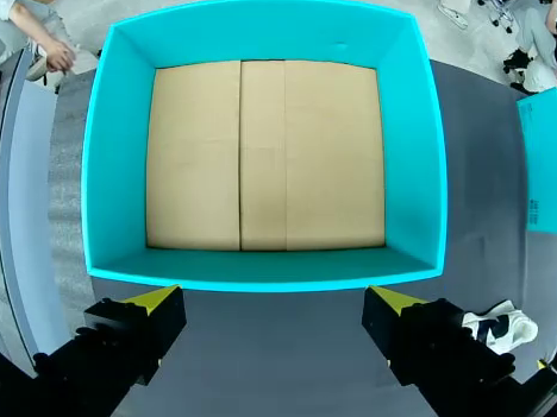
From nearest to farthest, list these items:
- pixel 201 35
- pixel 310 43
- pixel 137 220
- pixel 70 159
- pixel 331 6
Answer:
pixel 331 6
pixel 201 35
pixel 310 43
pixel 137 220
pixel 70 159

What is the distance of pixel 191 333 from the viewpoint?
35.3 cm

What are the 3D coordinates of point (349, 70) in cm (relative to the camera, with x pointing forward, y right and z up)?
(33.5, 11.0, 21.1)

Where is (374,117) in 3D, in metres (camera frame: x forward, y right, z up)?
(0.341, 0.145, 0.136)

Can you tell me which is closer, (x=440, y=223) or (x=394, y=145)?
(x=440, y=223)

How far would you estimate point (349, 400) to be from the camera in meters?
0.366

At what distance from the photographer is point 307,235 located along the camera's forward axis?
0.344 metres

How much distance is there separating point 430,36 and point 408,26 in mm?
1418

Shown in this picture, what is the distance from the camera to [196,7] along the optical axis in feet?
0.658

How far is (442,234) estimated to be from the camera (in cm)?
21.2

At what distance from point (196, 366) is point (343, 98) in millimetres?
498

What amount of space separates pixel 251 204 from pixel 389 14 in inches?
12.01

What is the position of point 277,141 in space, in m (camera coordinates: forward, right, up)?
(0.338, -0.001, 0.092)

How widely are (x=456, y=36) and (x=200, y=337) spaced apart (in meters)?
2.014

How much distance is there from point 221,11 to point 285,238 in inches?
11.84

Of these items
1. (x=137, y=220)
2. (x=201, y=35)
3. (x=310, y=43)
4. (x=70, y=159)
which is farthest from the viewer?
(x=70, y=159)

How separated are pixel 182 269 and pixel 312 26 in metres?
0.319

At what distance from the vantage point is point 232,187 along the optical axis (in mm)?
337

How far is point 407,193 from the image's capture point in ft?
0.925

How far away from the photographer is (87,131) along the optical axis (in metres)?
0.201

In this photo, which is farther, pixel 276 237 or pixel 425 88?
pixel 276 237

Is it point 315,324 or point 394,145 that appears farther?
point 315,324

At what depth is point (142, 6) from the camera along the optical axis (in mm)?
863
